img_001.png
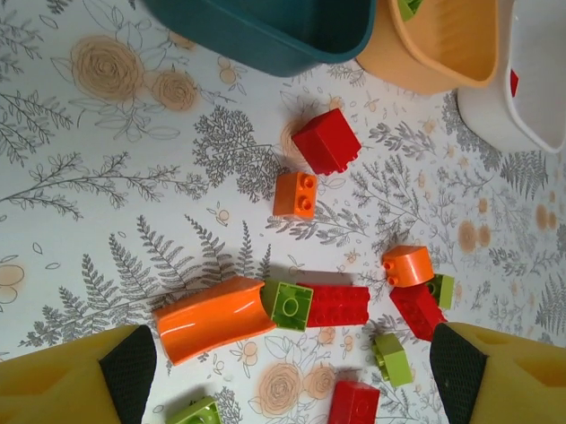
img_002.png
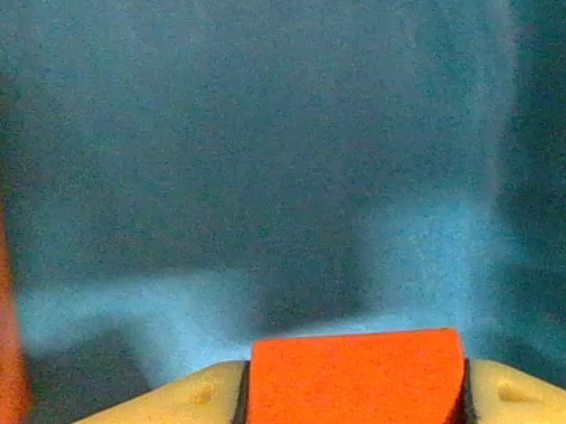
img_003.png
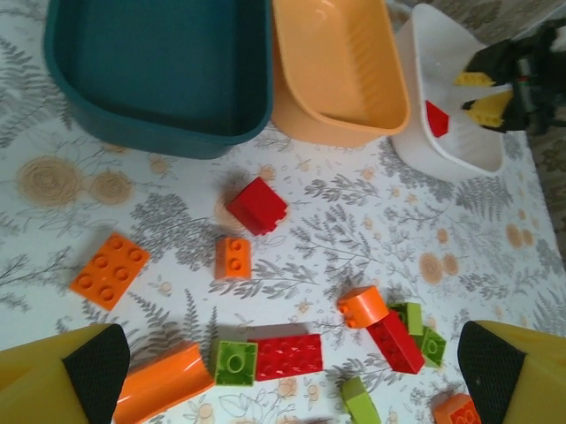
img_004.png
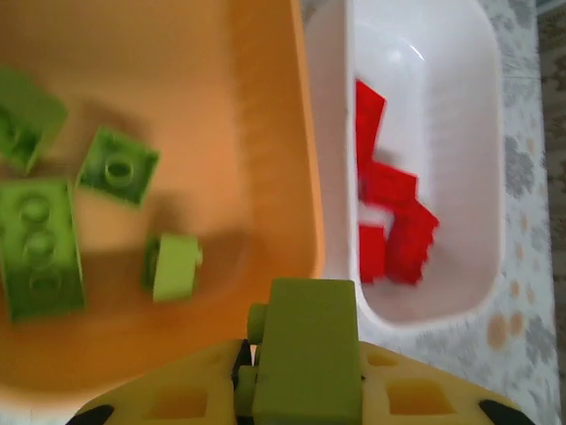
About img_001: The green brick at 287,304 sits 257 mm from the camera.
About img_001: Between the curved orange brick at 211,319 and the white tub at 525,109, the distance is 512 mm.
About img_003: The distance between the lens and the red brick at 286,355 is 286 mm.
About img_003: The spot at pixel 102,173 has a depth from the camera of 274 mm.
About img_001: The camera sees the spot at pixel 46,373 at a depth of 71 mm.
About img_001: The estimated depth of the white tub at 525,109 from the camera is 482 mm.
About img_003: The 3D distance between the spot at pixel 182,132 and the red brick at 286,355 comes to 196 mm.
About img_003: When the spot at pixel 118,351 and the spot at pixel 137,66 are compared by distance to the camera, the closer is the spot at pixel 118,351.
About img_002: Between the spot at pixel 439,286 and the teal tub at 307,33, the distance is 57 mm.
